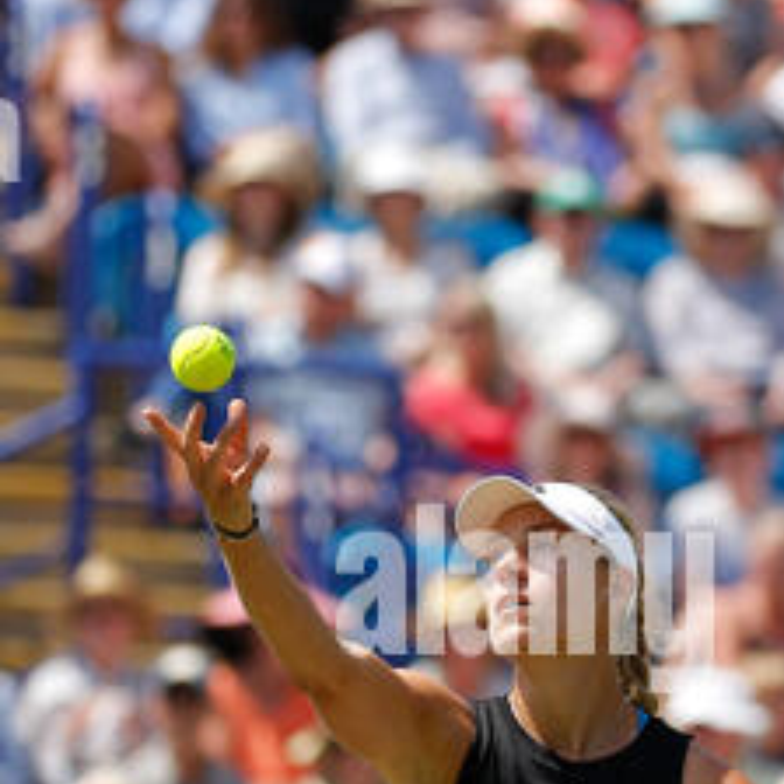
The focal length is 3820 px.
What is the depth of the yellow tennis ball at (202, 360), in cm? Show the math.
Opposite edges: (202, 324), (202, 396)
Actual size ≈ 10.3 cm
Size in pixels = 396 - 324 = 72 px
Depth = focal length × actual size / size in pixels = 3820 × 10.3 / 72 = 546.5 cm
